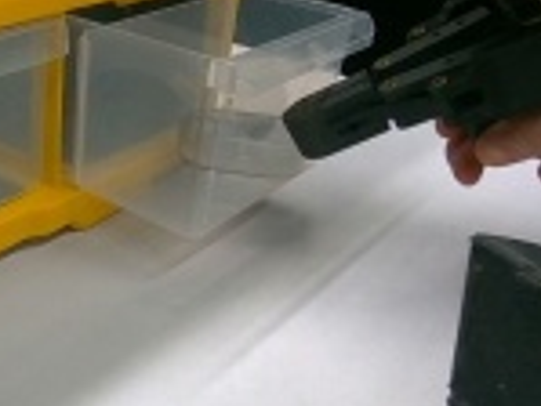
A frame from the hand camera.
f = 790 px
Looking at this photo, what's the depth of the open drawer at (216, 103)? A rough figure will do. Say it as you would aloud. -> twelve inches
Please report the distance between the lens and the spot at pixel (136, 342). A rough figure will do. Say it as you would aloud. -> twelve inches
